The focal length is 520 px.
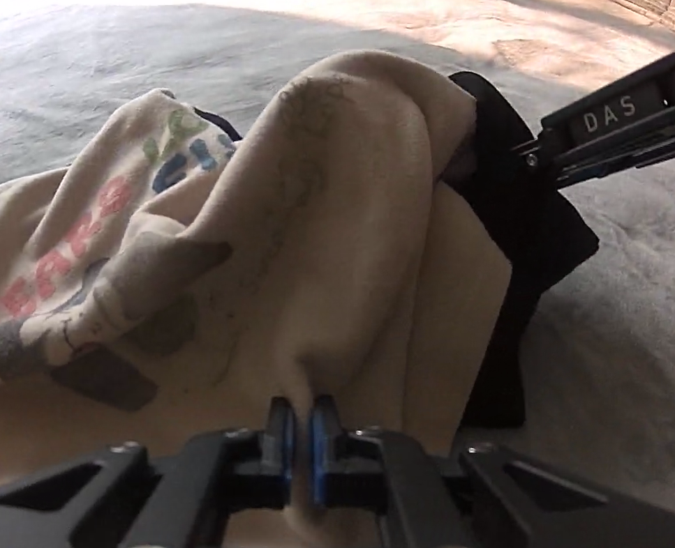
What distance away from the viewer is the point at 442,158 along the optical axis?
189 millimetres

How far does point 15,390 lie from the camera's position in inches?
6.99

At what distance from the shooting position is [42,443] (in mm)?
170

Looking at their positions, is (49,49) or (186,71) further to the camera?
(49,49)

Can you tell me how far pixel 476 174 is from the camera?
0.679 ft

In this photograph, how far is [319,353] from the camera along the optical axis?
0.490ft

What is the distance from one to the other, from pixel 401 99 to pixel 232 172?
0.225 feet

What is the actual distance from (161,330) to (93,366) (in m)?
0.031

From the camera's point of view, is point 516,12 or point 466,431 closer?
point 466,431

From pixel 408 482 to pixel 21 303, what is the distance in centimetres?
20.5

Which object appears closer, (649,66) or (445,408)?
(649,66)

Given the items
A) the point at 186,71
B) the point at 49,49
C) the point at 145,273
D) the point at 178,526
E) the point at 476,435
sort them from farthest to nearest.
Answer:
the point at 49,49 → the point at 186,71 → the point at 476,435 → the point at 145,273 → the point at 178,526

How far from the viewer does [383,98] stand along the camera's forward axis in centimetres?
18.2

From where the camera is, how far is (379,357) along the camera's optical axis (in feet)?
0.529

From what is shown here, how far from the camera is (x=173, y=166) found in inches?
8.86

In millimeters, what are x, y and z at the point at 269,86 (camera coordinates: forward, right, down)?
(415, -55, -157)

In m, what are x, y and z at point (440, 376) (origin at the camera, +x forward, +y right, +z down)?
(0.176, 0.036, 0.035)

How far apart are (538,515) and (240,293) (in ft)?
0.407

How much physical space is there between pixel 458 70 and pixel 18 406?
438 mm

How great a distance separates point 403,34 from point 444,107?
14.83 inches

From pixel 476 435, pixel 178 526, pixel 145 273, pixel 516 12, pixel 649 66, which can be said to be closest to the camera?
pixel 178 526

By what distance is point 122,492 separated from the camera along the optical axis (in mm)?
75

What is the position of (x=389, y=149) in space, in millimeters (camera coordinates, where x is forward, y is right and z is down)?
(172, 18, -42)
